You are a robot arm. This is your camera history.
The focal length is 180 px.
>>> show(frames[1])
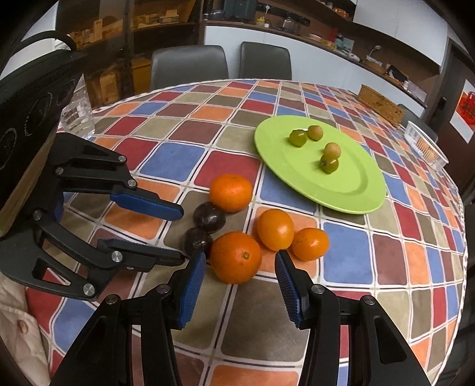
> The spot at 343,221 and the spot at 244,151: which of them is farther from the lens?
the spot at 244,151
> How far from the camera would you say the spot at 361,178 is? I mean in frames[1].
0.239 m
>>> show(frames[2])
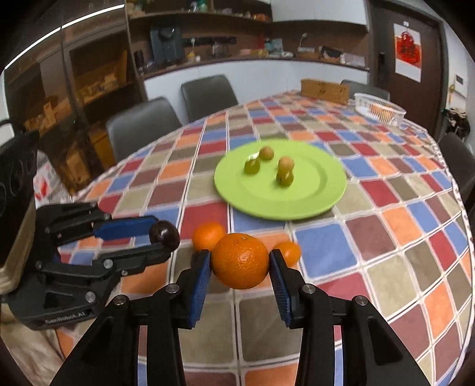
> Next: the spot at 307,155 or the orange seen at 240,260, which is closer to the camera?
the orange seen at 240,260
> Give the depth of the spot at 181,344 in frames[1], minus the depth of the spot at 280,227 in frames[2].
-0.128 m
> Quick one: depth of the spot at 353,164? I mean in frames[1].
0.260 m
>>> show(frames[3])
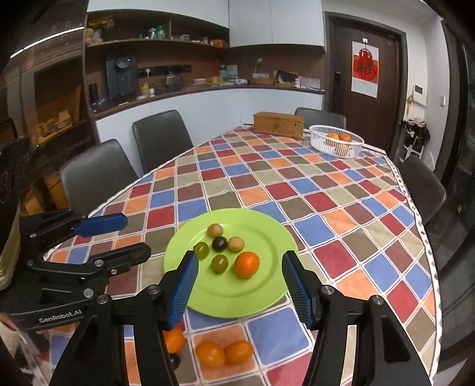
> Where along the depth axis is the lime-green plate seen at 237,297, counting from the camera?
0.235 m
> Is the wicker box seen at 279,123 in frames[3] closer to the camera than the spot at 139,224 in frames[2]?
no
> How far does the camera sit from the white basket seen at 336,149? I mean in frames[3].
0.644 m
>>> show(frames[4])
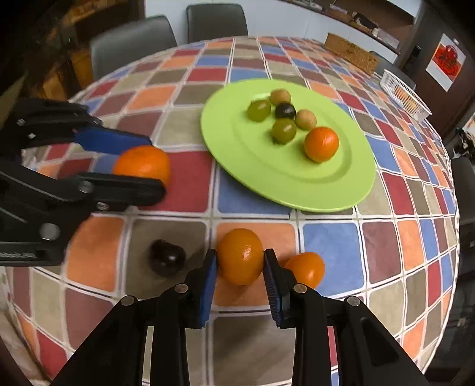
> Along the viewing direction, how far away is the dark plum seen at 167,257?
0.116 m
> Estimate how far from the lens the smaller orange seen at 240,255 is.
0.109 m
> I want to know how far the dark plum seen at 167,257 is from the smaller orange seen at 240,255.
0.052 m
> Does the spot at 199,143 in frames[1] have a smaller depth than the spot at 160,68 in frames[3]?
yes
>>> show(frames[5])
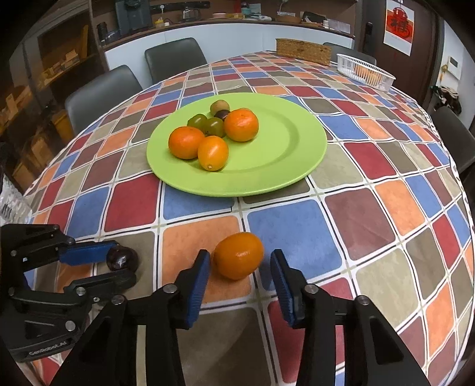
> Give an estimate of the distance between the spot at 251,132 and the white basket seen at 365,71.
0.627 m
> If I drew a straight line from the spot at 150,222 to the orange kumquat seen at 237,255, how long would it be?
0.098 m
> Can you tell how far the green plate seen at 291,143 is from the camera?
0.201 m
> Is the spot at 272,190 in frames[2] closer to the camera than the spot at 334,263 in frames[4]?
no
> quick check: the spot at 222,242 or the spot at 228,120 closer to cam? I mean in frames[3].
the spot at 222,242
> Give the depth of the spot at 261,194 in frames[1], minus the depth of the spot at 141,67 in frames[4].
-0.079 m
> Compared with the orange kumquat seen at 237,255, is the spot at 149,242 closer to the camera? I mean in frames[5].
no
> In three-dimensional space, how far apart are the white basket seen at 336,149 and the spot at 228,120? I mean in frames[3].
1.364 m
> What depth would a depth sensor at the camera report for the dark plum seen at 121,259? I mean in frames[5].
0.116 m
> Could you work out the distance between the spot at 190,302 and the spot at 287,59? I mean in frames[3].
2.273 m
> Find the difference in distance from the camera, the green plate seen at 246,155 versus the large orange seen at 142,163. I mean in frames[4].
0.076 m
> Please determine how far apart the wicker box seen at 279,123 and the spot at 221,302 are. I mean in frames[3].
0.830 m
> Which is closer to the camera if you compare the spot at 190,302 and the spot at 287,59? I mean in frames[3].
the spot at 190,302
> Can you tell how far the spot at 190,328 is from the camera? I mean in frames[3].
0.203 m
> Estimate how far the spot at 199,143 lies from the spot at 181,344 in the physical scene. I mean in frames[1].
0.241 m
